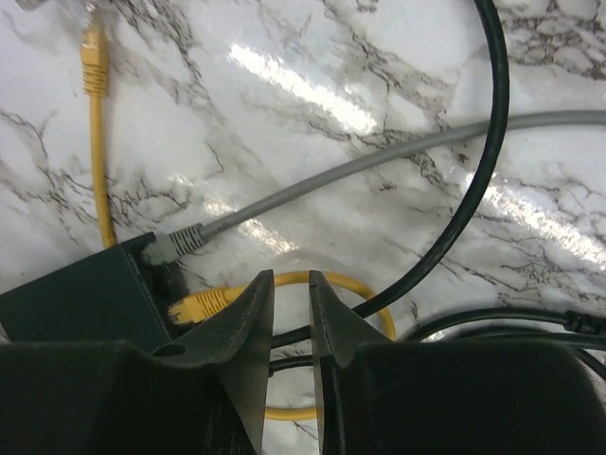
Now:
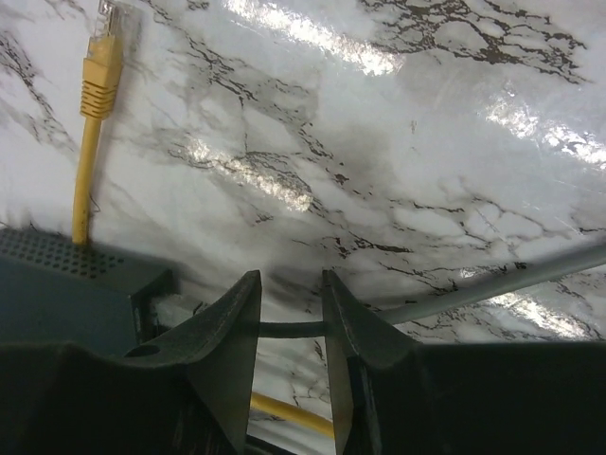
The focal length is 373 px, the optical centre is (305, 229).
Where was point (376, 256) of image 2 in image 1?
[482, 225]
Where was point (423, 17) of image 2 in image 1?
[548, 41]
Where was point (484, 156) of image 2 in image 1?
[580, 148]
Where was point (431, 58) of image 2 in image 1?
[549, 71]
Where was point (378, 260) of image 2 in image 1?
[483, 228]
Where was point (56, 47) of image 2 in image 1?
[222, 24]
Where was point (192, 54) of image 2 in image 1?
[352, 45]
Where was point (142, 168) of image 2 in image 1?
[279, 135]
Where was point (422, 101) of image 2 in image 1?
[538, 102]
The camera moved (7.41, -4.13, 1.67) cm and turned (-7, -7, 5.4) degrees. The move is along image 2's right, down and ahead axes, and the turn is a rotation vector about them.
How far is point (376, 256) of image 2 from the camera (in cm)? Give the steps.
Same point in image 1: (482, 225)
Lens distortion: small
Corrected for the turn = (482, 225) rotated by (7, 7, -5.4) degrees = (541, 157)
Disparity in x = 541 - 376 = 165 px
Pixels from centre = 541 - 305 = 236 px
Depth = (focal length * move right - pixels from centre * move ahead) / disparity = (373 * 7.41 - 236 * 1.67) / 165 = (2763.93 - 394.12) / 165 = 2369.81 / 165 = 14.4 cm
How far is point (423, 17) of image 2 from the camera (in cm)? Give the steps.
Same point in image 1: (548, 41)
Lens distortion: small
Corrected for the turn = (548, 41) rotated by (7, 7, -5.4) degrees = (618, -72)
Disparity in x = 618 - 423 = 195 px
Pixels from centre = 618 - 305 = 313 px
Depth = (focal length * move right - pixels from centre * move ahead) / disparity = (373 * 7.41 - 313 * 1.67) / 195 = (2763.93 - 522.71) / 195 = 2241.22 / 195 = 11.5 cm
